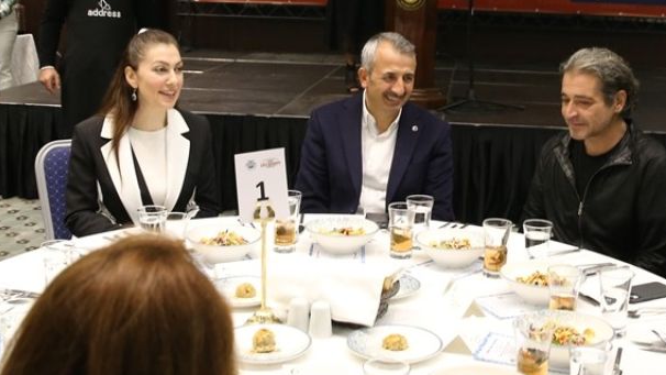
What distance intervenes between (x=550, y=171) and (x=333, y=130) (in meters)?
0.80

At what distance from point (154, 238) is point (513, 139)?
13.7 ft

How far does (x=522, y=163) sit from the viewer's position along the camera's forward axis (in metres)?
5.07

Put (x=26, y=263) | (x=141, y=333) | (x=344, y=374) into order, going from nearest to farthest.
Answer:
(x=141, y=333) → (x=344, y=374) → (x=26, y=263)

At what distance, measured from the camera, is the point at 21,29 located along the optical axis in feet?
29.0

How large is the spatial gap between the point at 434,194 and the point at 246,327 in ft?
5.07

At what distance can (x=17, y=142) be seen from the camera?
5890 millimetres

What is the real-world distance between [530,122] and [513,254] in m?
2.74

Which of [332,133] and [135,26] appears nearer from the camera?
[332,133]

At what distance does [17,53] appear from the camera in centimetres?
729

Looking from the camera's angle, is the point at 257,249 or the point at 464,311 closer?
the point at 464,311

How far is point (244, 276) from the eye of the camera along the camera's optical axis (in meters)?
2.36

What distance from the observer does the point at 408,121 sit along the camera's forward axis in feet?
11.3

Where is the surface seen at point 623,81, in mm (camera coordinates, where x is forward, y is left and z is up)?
(2978, -921, 333)

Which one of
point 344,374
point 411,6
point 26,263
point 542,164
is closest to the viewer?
point 344,374

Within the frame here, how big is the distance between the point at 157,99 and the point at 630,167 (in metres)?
1.53

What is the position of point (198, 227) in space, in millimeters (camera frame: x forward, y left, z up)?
(2666, 367, -106)

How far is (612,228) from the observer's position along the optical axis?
299cm

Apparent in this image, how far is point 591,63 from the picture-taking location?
2969mm

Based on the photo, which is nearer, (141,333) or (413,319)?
(141,333)

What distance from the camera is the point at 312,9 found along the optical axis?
324 inches

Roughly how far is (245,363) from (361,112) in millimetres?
1781

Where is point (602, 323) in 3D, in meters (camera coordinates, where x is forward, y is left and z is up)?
(1.96, -0.55, -0.28)
